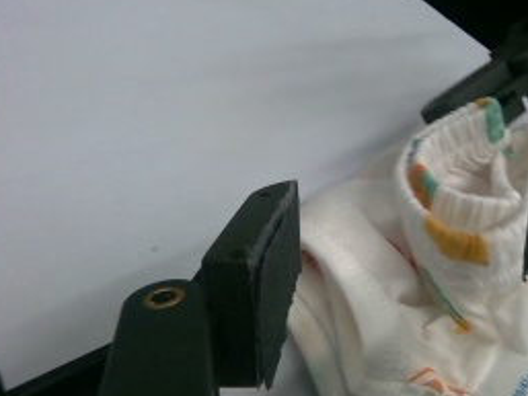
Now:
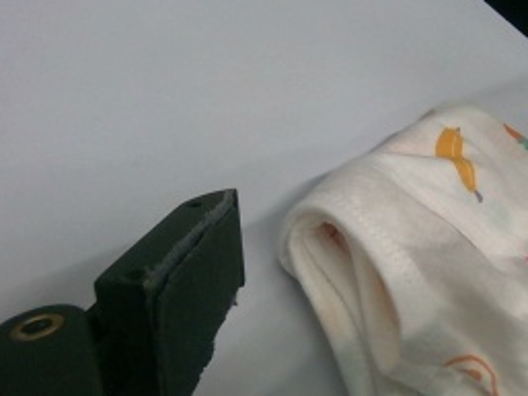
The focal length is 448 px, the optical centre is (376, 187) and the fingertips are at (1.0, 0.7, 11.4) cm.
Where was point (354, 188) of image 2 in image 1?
[326, 215]
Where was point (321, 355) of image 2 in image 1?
[299, 376]
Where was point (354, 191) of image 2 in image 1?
[326, 218]
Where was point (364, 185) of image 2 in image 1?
[335, 213]
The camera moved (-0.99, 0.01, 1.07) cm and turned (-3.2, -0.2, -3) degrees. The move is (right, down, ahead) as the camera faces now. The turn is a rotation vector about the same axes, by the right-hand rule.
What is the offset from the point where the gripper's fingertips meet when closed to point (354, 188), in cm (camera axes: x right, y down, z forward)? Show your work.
In image 1: (326, 215)
Lens distortion: small
Corrected for the turn = (326, 215) rotated by (3.2, 0.2, 3) degrees = (327, 187)
Shift in x = 327 - 354 = -27 px
Pixels from centre = 327 - 376 = -49 px
Depth = (focal length * move right - pixels from centre * move ahead) / shift = (448 * (-0.99) - (-49) * 1.07) / (-27) = (-443.52 - (-52.43)) / (-27) = -391.09 / (-27) = 14.5 cm
Right of the camera = (x - centre x) * depth / focal length = (354 - 376) * 14.5 / 448 = -0.7 cm
Down from the camera = (y - centre y) * depth / focal length = (188 - 187) * 14.5 / 448 = 0.0 cm
From the fingertips = (right, down, depth) - fingertips = (-0.7, 0.0, 14.5) - (1.0, 0.7, 11.4) = (-1.7, -0.7, 3.1) cm
Would closing now pinch that exact spot? no
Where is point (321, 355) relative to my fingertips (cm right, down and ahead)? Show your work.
In image 1: (299, 376)
Lens distortion: small
Corrected for the turn = (299, 376) rotated by (3.2, 0.2, 3) degrees = (293, 343)
Shift in x = 293 - 321 = -28 px
Pixels from centre = 293 - 376 = -83 px
Depth = (focal length * move right - pixels from centre * move ahead) / shift = (448 * (-0.99) - (-83) * 1.07) / (-28) = (-443.52 - (-88.81)) / (-28) = -354.71 / (-28) = 12.7 cm
Right of the camera = (x - centre x) * depth / focal length = (321 - 376) * 12.7 / 448 = -1.6 cm
Down from the camera = (y - centre y) * depth / focal length = (355 - 187) * 12.7 / 448 = 4.8 cm
From the fingertips = (right, down, depth) - fingertips = (-1.6, 4.8, 12.7) - (1.0, 0.7, 11.4) = (-2.6, 4.1, 1.3) cm
Would closing now pinch that exact spot? no
